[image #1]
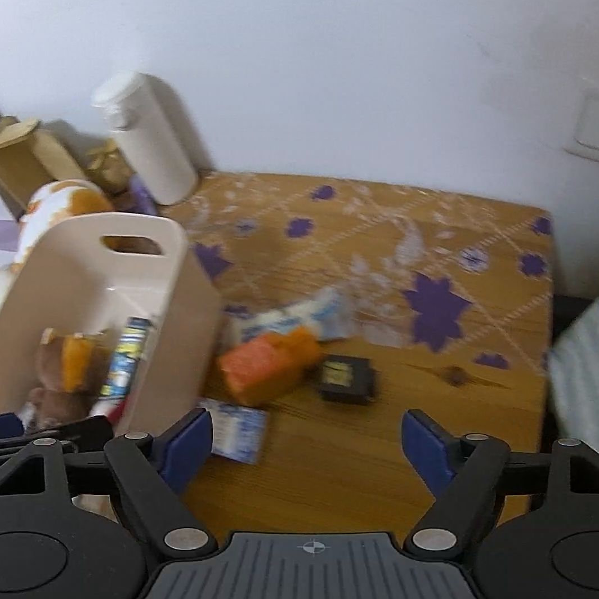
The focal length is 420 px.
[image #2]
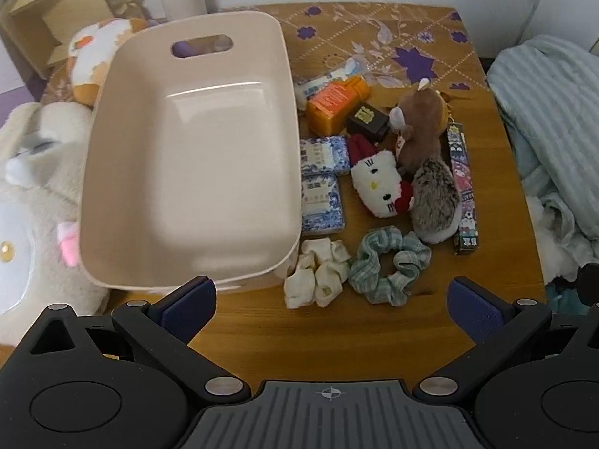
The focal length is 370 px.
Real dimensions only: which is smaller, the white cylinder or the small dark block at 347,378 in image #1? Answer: the small dark block
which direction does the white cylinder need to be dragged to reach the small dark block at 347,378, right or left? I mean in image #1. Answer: right
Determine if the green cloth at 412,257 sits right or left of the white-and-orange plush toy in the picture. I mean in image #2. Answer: right
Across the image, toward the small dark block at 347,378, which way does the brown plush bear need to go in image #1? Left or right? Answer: right
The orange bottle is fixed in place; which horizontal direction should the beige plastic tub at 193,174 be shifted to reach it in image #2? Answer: right
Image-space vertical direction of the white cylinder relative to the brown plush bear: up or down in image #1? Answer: up
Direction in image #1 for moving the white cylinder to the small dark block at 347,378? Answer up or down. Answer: down
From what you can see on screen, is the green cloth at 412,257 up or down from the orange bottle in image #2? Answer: down
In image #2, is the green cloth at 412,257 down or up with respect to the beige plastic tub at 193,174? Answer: down
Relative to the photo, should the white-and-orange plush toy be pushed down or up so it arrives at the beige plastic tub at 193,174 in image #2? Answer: down
